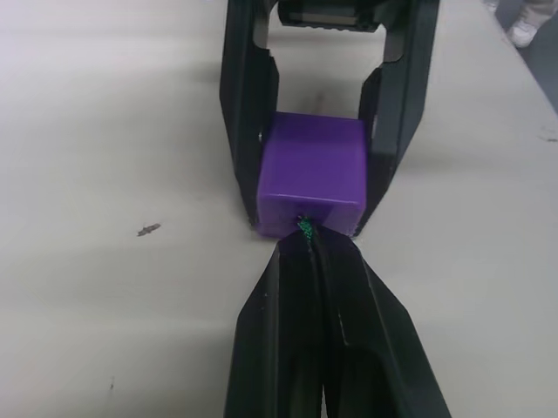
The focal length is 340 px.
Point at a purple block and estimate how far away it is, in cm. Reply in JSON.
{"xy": [312, 176], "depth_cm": 9.1}
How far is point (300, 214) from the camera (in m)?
0.09
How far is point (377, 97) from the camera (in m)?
0.09
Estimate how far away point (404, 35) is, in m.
0.09
